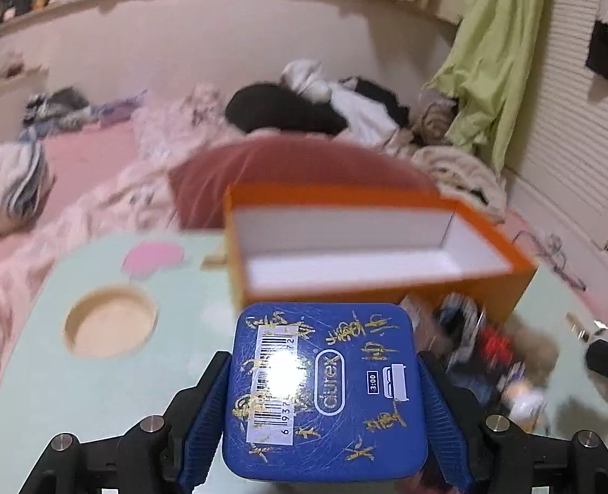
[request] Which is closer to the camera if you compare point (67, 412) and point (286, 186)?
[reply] point (67, 412)
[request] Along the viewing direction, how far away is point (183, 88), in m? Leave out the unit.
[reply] 1.211
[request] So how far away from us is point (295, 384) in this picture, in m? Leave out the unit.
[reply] 0.093
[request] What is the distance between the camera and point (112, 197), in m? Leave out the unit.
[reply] 0.526
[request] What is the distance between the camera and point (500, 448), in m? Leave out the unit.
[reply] 0.056
